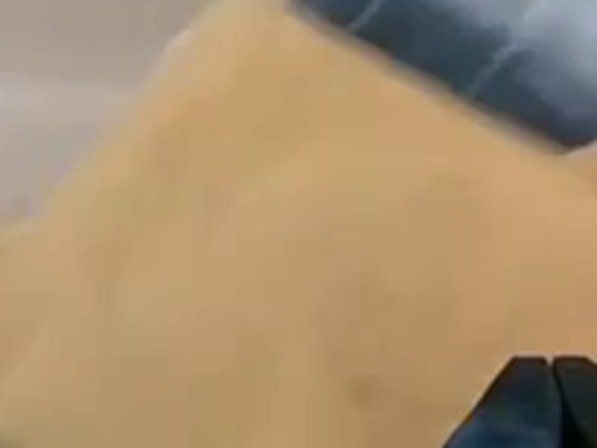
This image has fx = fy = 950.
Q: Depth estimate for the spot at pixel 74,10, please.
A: 35.1 centimeters
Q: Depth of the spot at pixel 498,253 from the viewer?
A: 19.4 centimeters
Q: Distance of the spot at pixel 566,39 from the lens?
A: 24.5 centimeters
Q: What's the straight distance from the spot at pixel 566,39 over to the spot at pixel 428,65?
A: 3.7 centimeters
